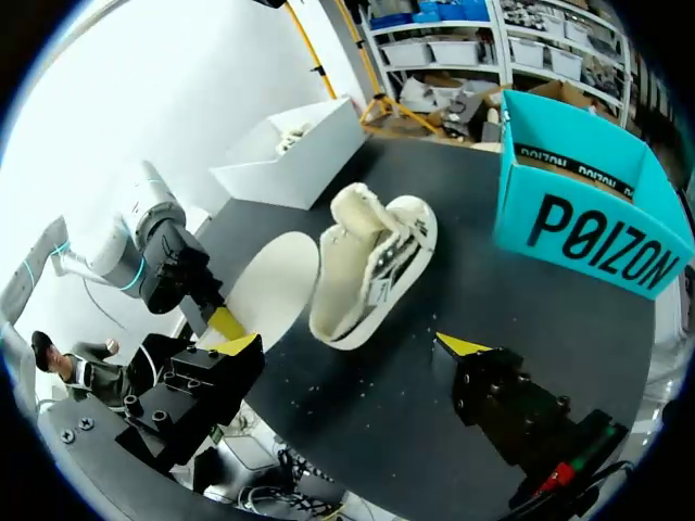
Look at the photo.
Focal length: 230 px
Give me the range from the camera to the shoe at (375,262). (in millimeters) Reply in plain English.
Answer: Around 248 mm.
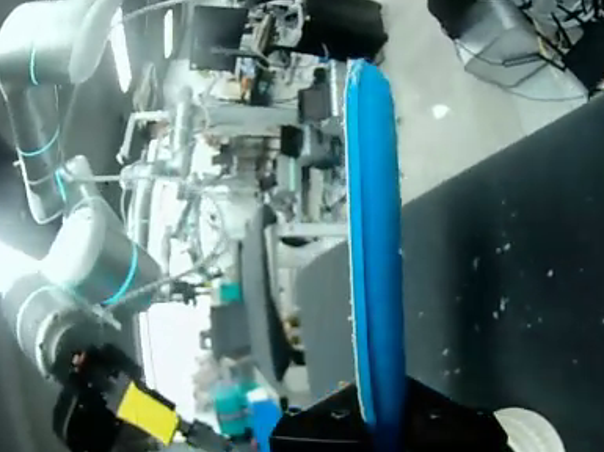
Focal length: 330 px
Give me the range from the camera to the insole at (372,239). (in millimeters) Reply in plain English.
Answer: Around 75 mm.
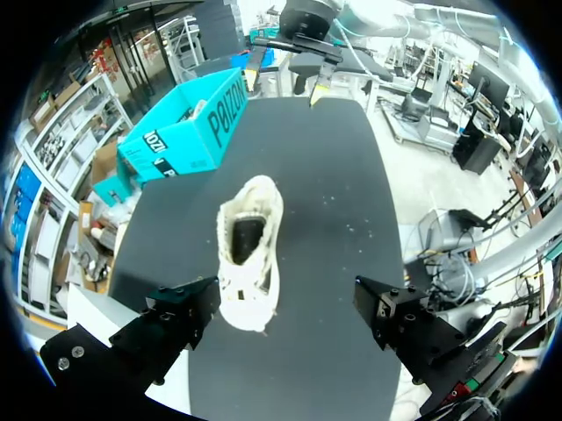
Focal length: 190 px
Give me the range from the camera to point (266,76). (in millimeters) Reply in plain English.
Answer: Around 1066 mm.
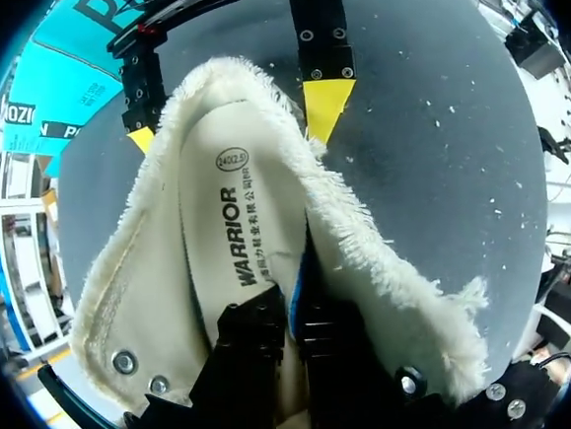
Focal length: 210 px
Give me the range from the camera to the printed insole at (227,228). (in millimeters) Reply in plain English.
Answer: Around 95 mm.
